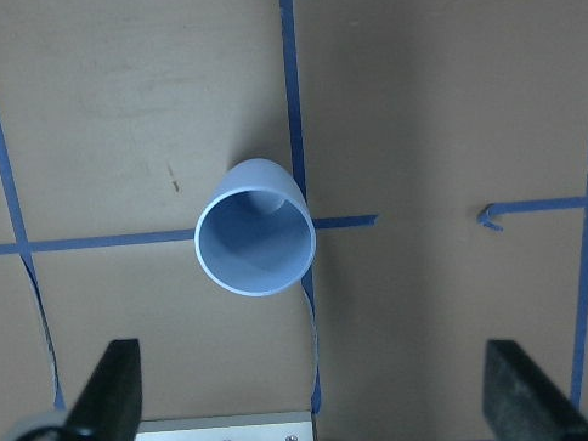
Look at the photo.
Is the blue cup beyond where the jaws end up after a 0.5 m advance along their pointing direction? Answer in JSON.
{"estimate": false}
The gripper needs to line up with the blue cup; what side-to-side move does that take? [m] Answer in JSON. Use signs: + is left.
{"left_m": 0.022}
